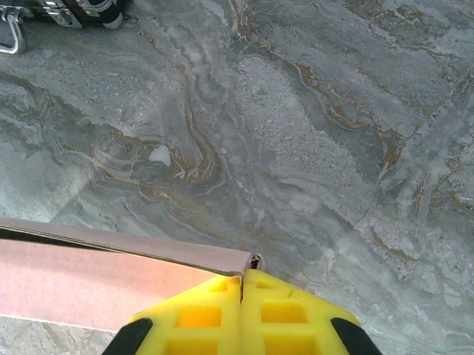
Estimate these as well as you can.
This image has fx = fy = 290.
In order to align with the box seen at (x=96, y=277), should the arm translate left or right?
left
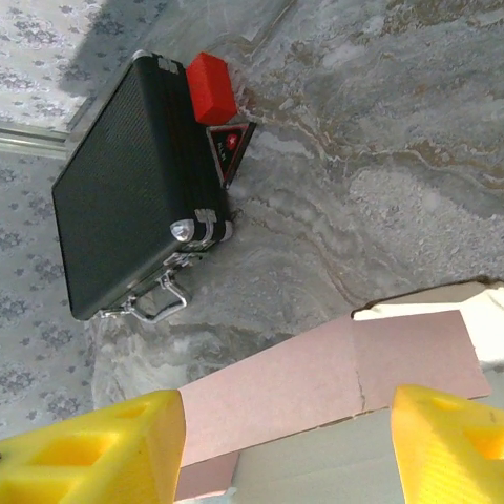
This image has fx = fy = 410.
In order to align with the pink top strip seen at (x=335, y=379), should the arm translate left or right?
right
